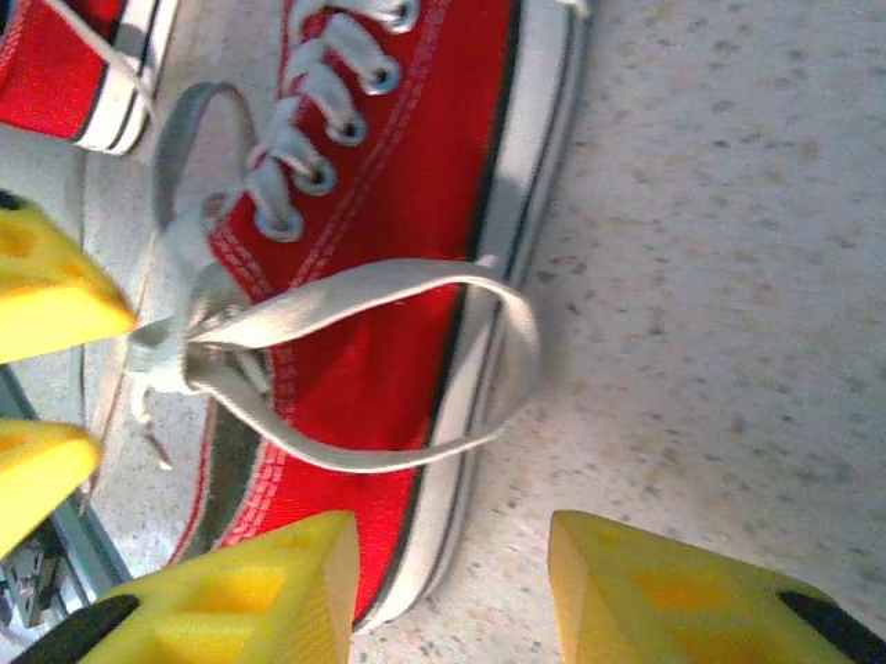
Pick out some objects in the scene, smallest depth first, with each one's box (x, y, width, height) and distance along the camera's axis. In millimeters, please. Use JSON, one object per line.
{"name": "red canvas sneaker", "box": [129, 0, 458, 628], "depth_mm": 126}
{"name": "red canvas sneaker", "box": [0, 0, 177, 154], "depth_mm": 269}

